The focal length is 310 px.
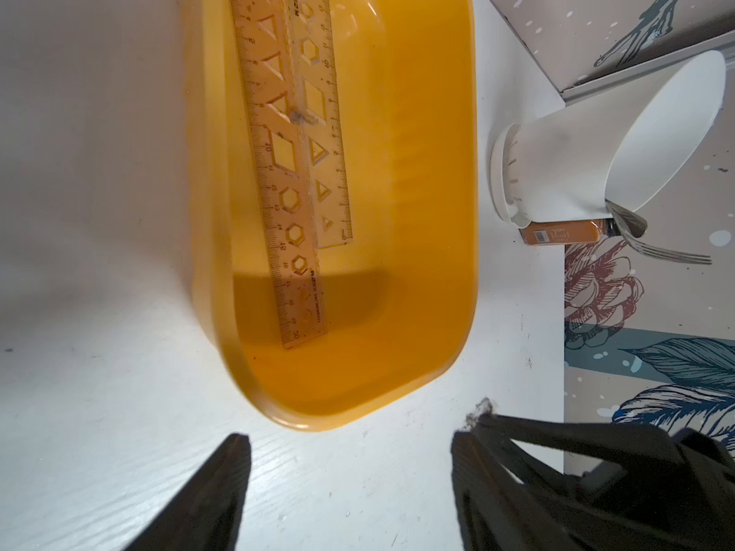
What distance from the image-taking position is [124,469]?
125 millimetres

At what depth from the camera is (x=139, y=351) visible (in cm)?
12.8

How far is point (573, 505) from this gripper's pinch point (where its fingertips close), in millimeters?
95

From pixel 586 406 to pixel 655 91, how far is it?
0.592 m

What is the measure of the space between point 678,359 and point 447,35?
670 millimetres

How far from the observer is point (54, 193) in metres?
0.108

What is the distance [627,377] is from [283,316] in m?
0.717

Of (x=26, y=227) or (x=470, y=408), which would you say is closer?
(x=26, y=227)

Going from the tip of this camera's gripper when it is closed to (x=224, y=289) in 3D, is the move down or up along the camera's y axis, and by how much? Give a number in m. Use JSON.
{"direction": "up", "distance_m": 0.045}

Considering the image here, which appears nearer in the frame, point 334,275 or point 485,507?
point 485,507

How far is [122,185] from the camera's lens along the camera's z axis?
122 mm

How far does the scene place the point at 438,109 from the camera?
214mm

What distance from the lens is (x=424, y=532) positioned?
0.926 feet

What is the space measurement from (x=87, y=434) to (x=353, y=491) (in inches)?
6.50

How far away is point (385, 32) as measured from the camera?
227 millimetres

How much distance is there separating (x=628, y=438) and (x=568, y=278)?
24.33 inches

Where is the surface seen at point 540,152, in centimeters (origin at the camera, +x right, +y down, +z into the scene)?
(17.9, -12.0, 32.9)

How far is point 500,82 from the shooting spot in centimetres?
39.4

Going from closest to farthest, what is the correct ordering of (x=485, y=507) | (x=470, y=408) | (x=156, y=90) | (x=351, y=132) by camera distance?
(x=485, y=507), (x=156, y=90), (x=351, y=132), (x=470, y=408)

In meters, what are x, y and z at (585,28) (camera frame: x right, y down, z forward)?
(0.346, -0.369, 0.503)

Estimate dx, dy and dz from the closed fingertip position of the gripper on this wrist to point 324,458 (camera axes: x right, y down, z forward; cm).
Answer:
(-2.4, 6.1, 10.4)

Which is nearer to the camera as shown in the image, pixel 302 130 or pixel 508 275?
pixel 302 130

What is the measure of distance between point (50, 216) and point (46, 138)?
0.087ft

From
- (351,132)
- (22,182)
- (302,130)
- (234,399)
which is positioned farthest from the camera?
(351,132)

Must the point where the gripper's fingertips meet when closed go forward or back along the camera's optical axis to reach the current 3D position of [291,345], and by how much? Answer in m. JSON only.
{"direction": "forward", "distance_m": 0.078}

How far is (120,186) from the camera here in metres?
0.122

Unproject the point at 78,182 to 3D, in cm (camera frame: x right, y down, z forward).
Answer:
(-11.1, -3.4, 11.3)
